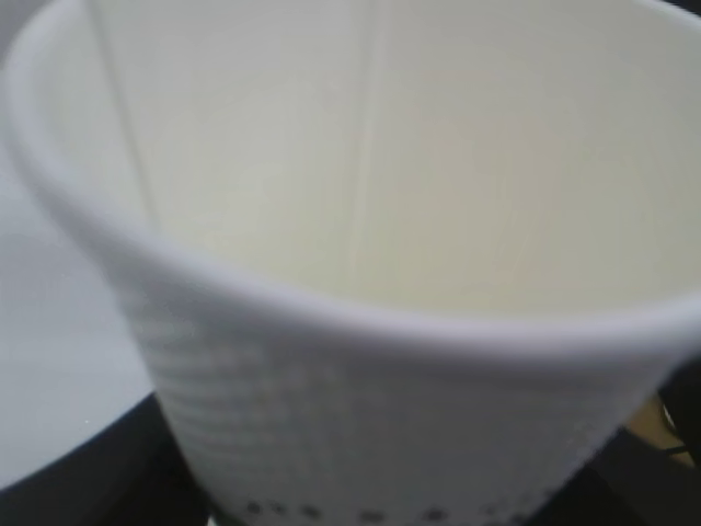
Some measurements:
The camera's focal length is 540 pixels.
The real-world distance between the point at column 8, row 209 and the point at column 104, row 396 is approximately 162 millimetres.
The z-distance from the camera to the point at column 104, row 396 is 231 millimetres.
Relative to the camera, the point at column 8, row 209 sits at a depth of 325 millimetres.
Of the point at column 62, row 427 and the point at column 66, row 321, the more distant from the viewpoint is the point at column 66, row 321.
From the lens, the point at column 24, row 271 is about 285 millimetres away.
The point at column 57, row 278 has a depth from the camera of 284 millimetres.
